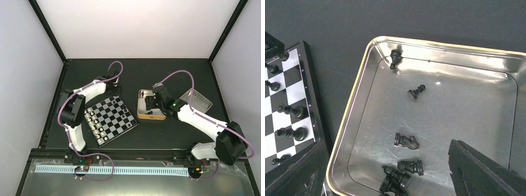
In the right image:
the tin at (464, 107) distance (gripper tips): 15.7 cm
